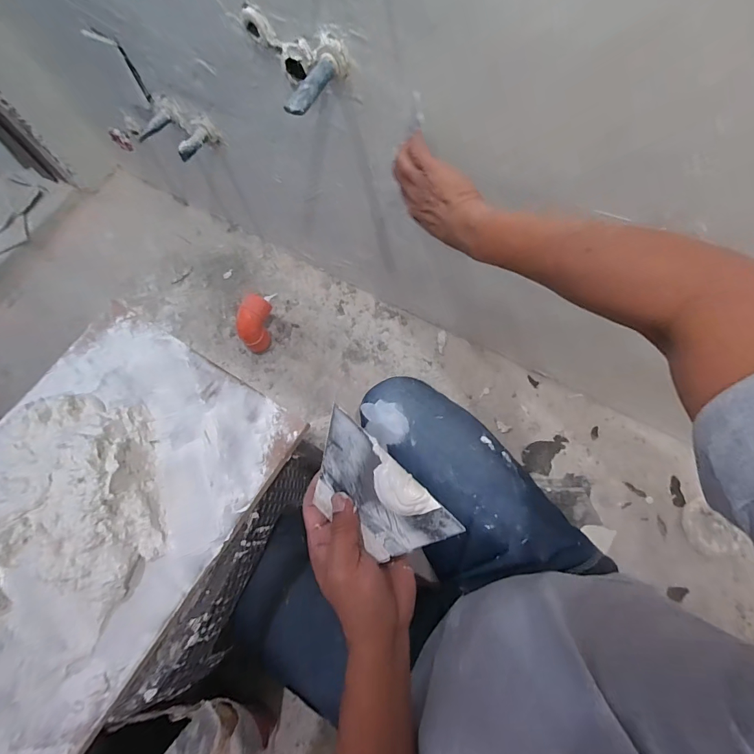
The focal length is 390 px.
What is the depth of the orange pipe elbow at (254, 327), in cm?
92.4
